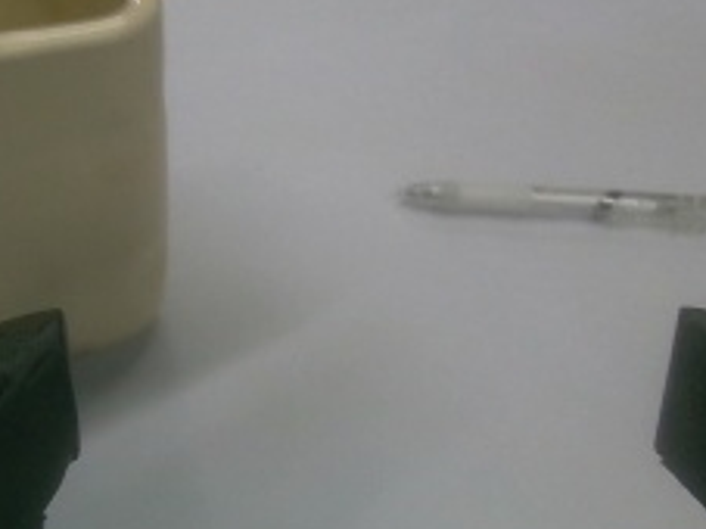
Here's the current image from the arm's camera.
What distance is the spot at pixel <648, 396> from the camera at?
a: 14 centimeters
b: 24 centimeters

b

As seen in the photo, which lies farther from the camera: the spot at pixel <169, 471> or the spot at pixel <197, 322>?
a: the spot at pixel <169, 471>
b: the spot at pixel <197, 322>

b

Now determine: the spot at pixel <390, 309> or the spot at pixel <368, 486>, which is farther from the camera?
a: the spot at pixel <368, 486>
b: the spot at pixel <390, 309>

b

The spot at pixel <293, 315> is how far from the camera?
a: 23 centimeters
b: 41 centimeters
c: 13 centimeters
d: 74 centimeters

a

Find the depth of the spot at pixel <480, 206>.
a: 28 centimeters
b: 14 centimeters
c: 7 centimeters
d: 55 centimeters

a

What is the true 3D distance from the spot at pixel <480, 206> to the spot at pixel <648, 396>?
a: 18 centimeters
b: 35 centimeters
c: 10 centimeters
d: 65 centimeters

c

